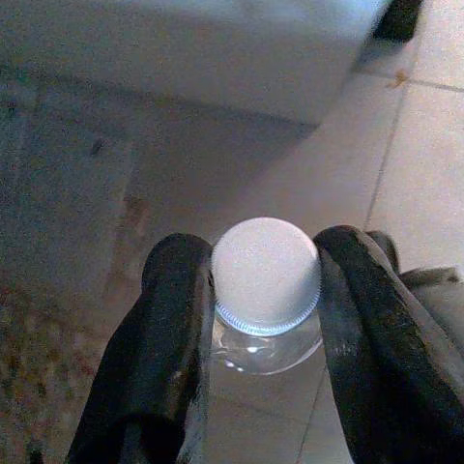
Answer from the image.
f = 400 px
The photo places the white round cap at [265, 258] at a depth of 0.095 meters.
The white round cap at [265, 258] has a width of 0.026 meters.
